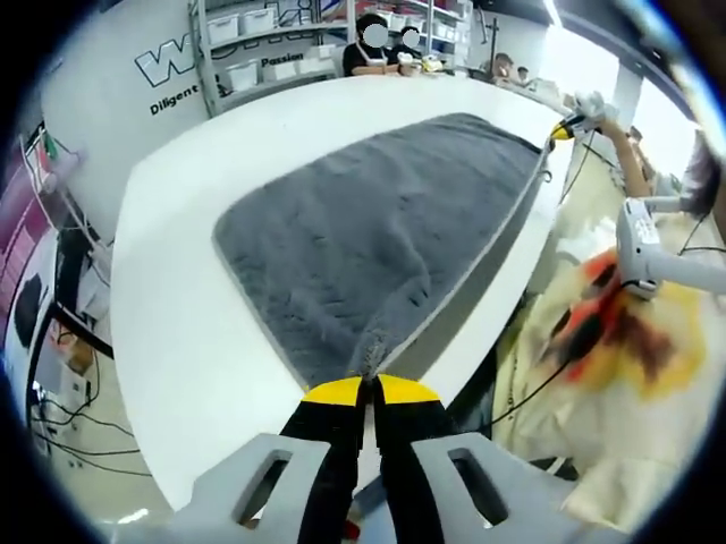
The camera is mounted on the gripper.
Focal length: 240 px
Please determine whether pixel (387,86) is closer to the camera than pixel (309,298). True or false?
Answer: false
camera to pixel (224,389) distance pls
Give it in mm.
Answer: 160 mm
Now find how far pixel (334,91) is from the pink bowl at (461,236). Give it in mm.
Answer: not in view
